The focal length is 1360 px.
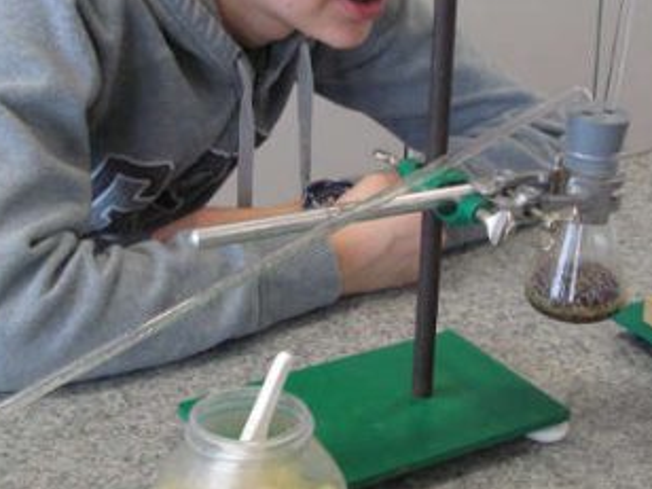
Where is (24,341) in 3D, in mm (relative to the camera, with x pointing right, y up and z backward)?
(-208, -67, -945)

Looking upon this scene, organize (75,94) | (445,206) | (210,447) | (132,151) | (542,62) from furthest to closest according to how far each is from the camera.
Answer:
(542,62) → (132,151) → (75,94) → (445,206) → (210,447)

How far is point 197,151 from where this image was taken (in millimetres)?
1281

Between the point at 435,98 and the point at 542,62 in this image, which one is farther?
the point at 542,62

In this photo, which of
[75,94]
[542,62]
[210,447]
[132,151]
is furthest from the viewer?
[542,62]

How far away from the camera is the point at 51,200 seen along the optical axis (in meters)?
1.00

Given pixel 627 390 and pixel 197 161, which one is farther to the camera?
pixel 197 161

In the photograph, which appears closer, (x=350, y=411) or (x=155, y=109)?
(x=350, y=411)

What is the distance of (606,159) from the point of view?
2.64 ft

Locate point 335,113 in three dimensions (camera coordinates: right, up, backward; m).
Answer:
(0.02, 0.25, -2.54)

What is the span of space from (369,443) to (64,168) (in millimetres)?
317

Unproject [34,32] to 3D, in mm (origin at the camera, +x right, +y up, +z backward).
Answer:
(-220, 160, -1029)

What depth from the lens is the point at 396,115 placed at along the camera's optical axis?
1.47m

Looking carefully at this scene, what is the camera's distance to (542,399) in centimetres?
91

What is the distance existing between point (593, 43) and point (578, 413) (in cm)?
211

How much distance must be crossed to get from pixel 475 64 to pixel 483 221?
0.62 meters

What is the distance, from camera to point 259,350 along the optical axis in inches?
39.9

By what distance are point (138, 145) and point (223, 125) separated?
96 millimetres

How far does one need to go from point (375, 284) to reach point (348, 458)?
0.90 ft

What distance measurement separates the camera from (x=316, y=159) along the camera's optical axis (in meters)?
2.56

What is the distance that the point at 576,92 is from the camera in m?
0.91

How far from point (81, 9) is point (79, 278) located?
0.23 m

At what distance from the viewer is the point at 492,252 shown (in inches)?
47.2
